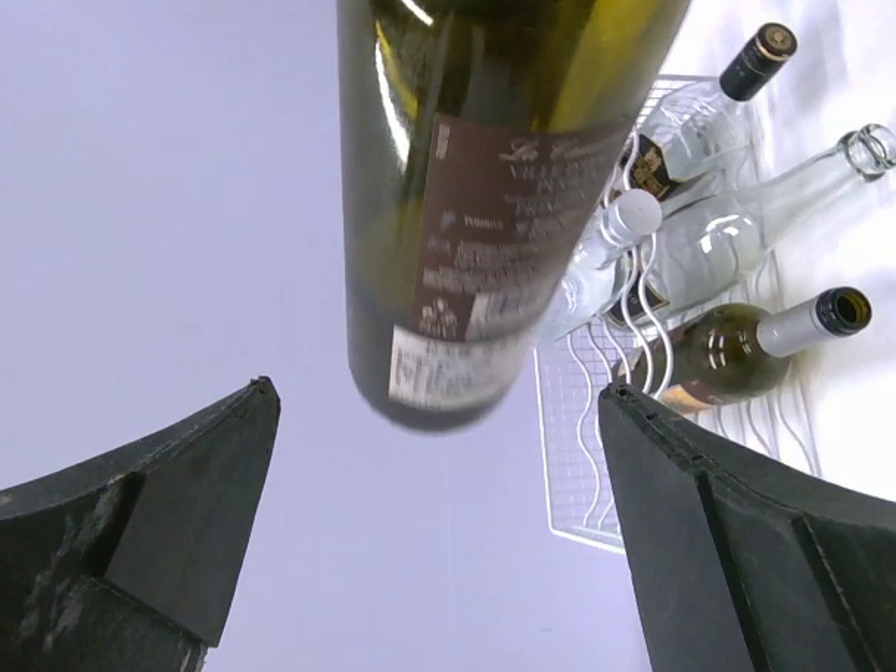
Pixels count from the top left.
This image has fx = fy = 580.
Question: To set a sponge in the same half of the image as the wine bottle at [734, 351], should the robot put it in the right or left half?
[1] right [2] left
Answer: 1

Question: Would a sideways shift to the camera's right take the gripper away from or toward the dark cap at [767, 52]?
[1] toward [2] away from
Answer: 1

Question: In a 180-degree rotated copy of this photo, is the gripper to the left of the dark cap at [767, 52]?
[1] yes [2] no
Answer: 2

